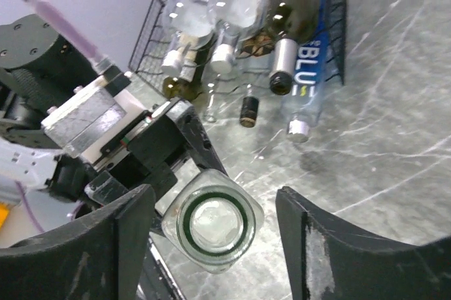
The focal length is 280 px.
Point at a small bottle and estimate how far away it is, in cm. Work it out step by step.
Pixel: (199, 223)
Opposite edges: (180, 193), (246, 249)
Size in pixels = √((246 - 180)² + (249 - 193)²) = 87 px
Physical size ≈ 5.5 cm
Distance = focal length × physical size / size in pixels = 280 × 5.5 / 87 = 17.7 cm
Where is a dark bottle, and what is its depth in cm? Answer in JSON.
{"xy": [293, 14], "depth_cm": 36.8}
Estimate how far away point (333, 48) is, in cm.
50.4
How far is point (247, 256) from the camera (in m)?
0.442
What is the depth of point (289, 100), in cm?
42.0
